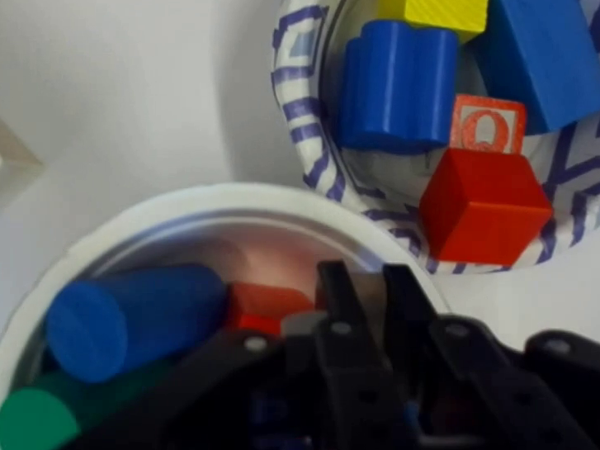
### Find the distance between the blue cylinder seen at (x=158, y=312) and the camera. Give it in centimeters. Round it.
around 17 centimeters

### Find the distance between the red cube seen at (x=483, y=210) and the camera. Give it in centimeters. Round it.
around 20 centimeters

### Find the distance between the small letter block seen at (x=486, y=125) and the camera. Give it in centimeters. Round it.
around 23 centimeters

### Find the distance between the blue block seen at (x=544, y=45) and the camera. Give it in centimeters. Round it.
around 23 centimeters

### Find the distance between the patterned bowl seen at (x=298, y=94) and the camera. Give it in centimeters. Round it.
around 21 centimeters

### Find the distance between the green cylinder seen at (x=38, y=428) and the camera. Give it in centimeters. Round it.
around 15 centimeters

